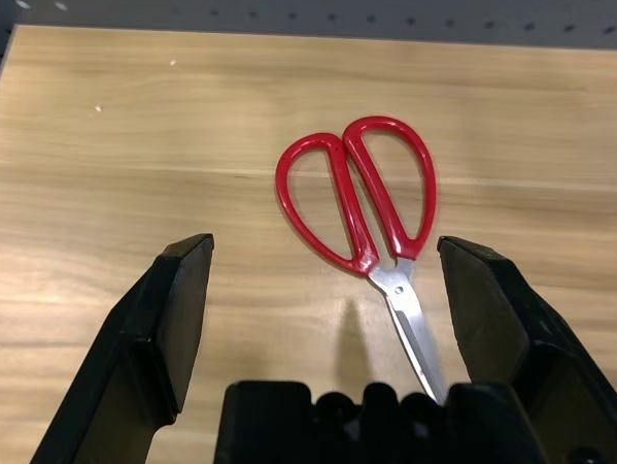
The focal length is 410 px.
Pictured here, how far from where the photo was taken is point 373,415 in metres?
0.061

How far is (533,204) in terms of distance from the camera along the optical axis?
0.735 feet

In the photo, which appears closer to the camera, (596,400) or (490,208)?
(596,400)

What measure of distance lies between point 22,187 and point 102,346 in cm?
20.3

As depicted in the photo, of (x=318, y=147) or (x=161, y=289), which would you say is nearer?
(x=161, y=289)

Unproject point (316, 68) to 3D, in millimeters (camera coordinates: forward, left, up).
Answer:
(247, -5, 99)

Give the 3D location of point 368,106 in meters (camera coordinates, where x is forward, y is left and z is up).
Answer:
(0.240, -0.035, 0.074)

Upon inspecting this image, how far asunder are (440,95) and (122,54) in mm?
197

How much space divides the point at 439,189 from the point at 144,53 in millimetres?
196

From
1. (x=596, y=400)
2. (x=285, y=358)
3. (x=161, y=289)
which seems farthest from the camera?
(x=285, y=358)

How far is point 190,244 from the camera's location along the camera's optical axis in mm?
110

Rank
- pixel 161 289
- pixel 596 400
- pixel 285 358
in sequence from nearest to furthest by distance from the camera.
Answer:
pixel 596 400, pixel 161 289, pixel 285 358

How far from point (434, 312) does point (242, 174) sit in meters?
0.125

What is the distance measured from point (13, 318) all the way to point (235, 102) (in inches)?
6.54

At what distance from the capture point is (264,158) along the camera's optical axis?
0.758ft

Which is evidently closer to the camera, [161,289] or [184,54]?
[161,289]

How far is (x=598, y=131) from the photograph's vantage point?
0.777 ft

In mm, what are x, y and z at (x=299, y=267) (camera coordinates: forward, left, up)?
(213, 5, -18)

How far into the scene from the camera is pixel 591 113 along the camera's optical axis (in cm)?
24.0

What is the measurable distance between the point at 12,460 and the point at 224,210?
0.497 feet

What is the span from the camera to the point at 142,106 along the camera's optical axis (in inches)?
9.48

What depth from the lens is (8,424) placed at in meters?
0.190

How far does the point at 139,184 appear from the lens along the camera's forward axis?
22.7 centimetres
